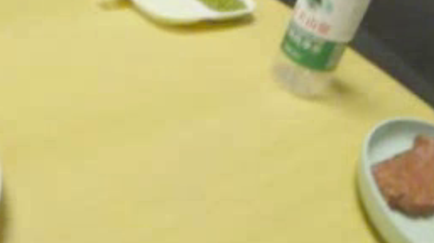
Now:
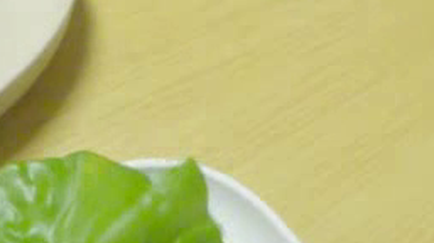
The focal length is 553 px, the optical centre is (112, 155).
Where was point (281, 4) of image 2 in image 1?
[155, 199]
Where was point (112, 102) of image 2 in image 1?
out of view
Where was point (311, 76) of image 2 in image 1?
out of view
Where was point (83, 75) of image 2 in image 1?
out of view
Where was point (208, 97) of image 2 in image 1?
out of view
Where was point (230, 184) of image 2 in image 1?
out of view
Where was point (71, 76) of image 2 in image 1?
out of view
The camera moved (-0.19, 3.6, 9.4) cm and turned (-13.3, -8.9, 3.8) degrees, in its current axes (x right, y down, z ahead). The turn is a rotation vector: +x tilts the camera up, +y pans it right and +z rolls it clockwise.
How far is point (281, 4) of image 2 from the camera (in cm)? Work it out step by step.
Match in image 1: (155, 199)
Lens distortion: too large to triangulate
Depth by eye ≈ 27.3 cm
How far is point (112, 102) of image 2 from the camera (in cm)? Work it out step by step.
Match in image 1: out of view, so can't triangulate
Depth by eye ≈ 22.8 cm
